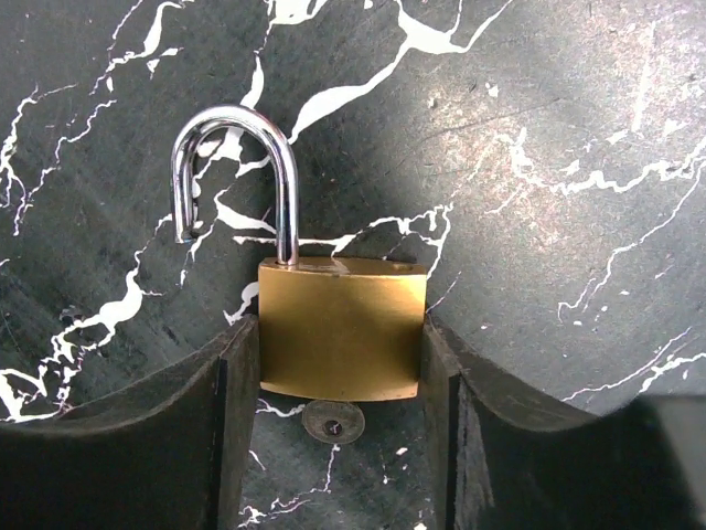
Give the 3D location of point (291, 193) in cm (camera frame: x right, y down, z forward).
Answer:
(-1.7, -2.0, 13.8)

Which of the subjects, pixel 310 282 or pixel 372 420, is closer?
pixel 310 282

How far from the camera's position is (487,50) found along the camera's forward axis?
13.0cm

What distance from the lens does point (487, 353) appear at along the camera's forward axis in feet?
0.50

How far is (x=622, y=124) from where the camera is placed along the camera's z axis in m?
0.13

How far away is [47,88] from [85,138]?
16 millimetres

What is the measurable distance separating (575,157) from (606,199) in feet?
0.05

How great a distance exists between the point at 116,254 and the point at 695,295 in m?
0.18

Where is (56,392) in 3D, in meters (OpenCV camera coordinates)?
(-0.101, 0.044, 0.165)

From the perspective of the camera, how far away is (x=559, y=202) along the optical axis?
5.49 inches

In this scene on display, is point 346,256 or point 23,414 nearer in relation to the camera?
point 346,256

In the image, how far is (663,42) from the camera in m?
0.13

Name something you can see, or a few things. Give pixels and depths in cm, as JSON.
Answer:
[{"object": "brass padlock", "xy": [339, 315], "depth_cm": 13.4}]

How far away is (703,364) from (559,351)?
0.154ft

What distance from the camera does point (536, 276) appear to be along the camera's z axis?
14.5 centimetres

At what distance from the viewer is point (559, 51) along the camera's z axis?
129mm

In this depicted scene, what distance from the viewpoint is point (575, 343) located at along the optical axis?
0.15 m
